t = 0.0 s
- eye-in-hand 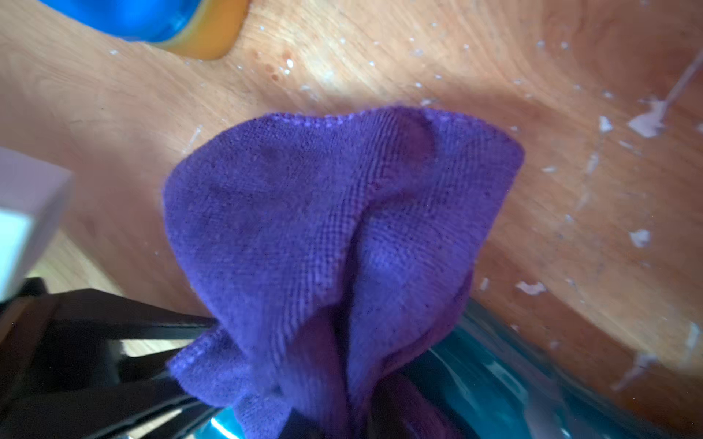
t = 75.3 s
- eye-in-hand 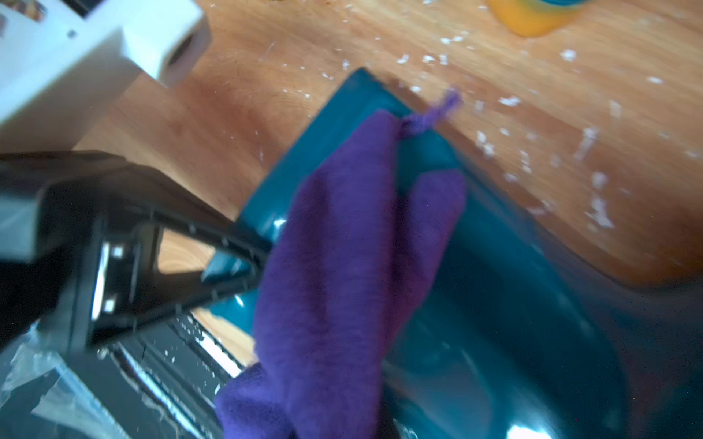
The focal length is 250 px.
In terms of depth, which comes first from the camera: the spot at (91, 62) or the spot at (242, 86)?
spot at (91, 62)
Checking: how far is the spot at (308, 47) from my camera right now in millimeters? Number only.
204
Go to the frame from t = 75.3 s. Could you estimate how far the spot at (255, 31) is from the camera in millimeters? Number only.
215
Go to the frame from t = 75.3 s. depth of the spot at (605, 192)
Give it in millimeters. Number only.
157
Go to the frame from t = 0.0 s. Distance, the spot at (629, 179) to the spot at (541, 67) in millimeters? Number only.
57
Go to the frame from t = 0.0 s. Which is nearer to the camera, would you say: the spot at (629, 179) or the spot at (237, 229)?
spot at (237, 229)
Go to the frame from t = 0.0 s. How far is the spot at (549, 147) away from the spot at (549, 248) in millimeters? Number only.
42
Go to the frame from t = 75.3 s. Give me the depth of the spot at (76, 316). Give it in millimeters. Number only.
97
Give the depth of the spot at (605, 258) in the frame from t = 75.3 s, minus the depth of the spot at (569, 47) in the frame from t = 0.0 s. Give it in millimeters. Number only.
53
